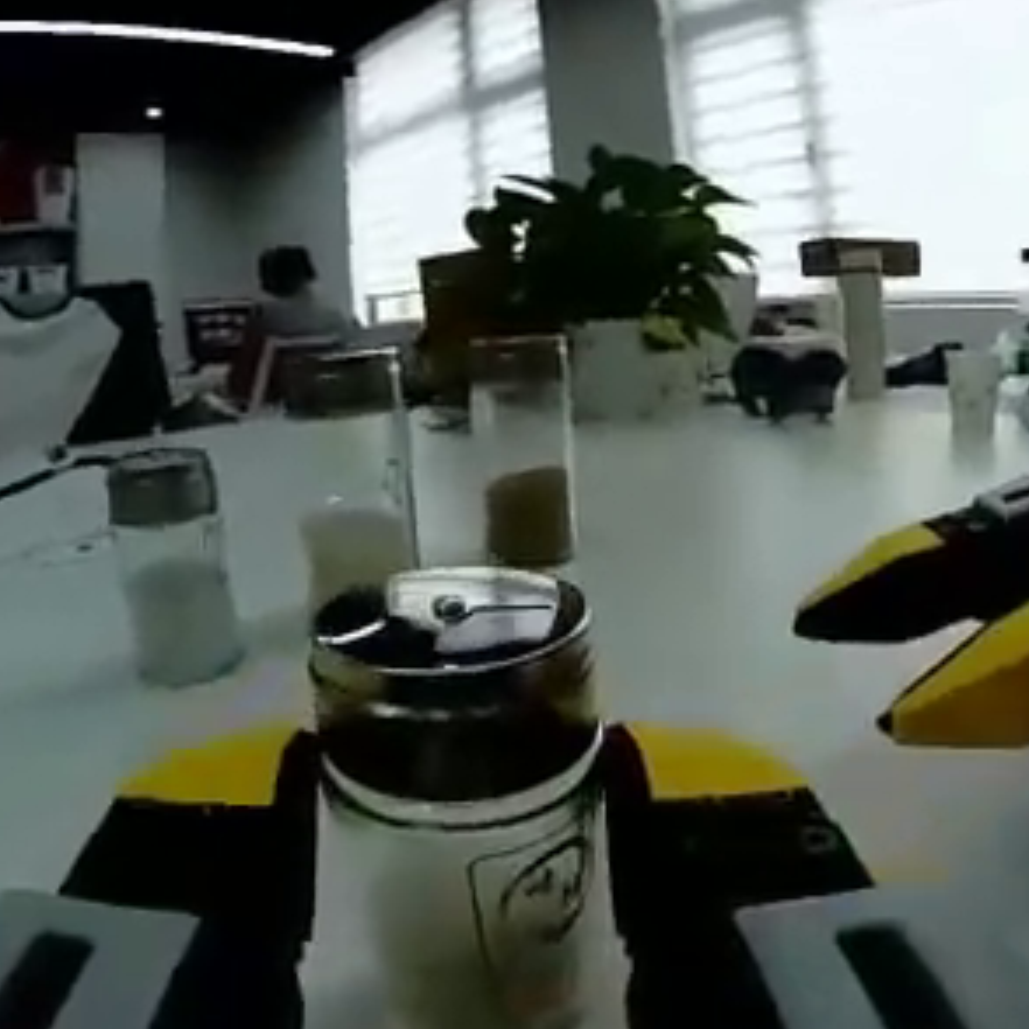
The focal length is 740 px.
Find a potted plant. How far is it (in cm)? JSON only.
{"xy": [610, 264], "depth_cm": 93.3}
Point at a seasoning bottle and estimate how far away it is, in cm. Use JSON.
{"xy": [169, 533], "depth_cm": 25.5}
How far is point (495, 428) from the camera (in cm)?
38.4
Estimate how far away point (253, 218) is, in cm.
527.3
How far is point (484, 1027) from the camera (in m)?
0.095
